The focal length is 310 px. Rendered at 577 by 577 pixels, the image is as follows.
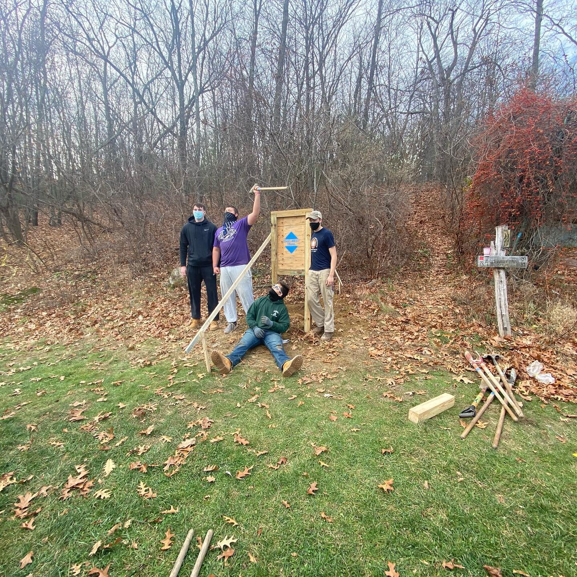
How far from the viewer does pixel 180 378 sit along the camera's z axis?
15.6 ft

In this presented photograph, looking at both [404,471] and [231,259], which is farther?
[231,259]

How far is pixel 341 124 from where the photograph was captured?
944 centimetres

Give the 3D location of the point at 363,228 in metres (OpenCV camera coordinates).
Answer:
(2.17, -1.75, 9.12)

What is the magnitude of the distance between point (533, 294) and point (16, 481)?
859 centimetres

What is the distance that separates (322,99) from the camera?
9.65m

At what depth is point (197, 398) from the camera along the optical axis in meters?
4.19

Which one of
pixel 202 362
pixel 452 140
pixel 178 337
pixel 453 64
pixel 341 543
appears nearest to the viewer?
pixel 341 543

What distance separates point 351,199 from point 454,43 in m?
13.7

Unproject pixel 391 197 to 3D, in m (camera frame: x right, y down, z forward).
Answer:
(3.04, -2.69, 9.24)

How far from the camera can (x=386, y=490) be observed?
269cm

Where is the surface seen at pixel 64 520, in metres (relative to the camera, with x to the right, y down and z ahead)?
(-1.83, 1.89, 2.56)

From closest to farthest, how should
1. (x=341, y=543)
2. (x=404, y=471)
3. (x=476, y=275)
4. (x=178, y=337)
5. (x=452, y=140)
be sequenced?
1. (x=341, y=543)
2. (x=404, y=471)
3. (x=178, y=337)
4. (x=476, y=275)
5. (x=452, y=140)

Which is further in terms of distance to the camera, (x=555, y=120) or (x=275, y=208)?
(x=275, y=208)

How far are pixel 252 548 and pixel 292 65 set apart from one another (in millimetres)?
13128

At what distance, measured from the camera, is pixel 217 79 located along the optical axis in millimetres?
12055

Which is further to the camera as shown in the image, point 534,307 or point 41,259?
point 41,259

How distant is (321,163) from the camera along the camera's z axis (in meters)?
9.19

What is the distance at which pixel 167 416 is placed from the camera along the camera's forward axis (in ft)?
12.7

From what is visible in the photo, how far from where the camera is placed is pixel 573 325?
16.9 ft

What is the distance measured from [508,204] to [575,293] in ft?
7.73

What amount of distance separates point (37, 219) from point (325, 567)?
18733 millimetres

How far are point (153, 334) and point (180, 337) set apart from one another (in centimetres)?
73
